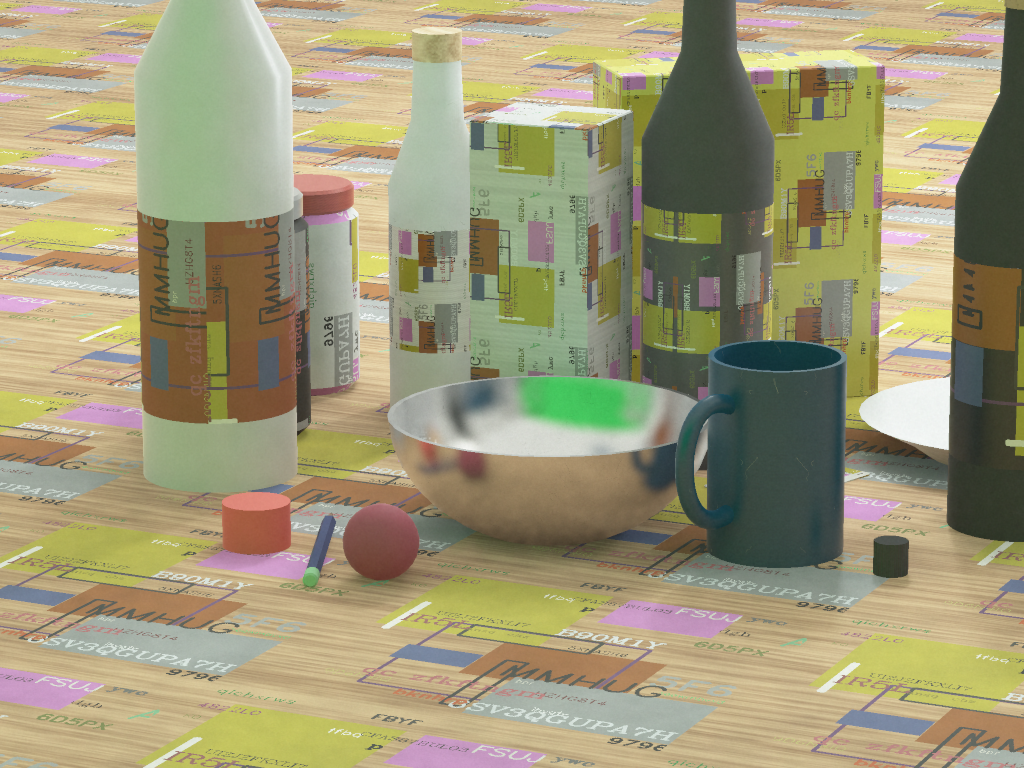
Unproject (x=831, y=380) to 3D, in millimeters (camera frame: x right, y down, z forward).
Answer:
(167, -2, 2031)

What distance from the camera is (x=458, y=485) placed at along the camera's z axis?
6.715 ft

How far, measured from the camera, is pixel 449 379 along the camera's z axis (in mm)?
2345

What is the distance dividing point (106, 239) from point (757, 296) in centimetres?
77.8

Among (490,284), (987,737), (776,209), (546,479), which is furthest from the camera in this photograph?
(776,209)

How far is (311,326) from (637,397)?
0.951ft

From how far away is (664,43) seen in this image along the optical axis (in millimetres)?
3752

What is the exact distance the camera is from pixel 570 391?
2.189 meters

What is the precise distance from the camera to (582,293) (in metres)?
2.186

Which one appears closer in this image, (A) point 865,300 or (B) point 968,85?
(A) point 865,300

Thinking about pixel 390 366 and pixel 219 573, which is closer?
pixel 219 573

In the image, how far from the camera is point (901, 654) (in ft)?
6.236

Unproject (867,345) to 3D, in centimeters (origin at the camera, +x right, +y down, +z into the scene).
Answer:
(21.8, -2.4, 239.2)

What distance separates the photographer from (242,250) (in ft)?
7.078

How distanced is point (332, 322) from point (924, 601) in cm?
53.7

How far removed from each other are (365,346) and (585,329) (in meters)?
0.367

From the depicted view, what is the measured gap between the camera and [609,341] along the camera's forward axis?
2.223 meters
